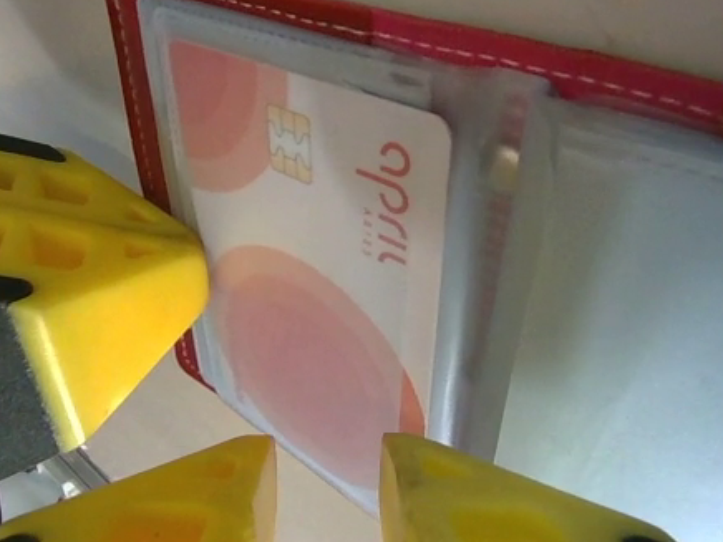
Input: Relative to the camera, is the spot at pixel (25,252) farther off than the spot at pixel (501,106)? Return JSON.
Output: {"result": true}
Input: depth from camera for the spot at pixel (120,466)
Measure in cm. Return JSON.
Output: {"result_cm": 26.7}
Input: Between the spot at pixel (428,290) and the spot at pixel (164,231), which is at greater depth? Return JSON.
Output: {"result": "spot at pixel (164,231)"}
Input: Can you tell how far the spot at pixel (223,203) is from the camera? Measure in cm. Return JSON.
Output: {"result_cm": 11.6}
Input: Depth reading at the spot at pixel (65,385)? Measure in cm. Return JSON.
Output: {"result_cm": 10.5}
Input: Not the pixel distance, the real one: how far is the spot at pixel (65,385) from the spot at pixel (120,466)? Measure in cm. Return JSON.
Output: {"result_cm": 18.1}
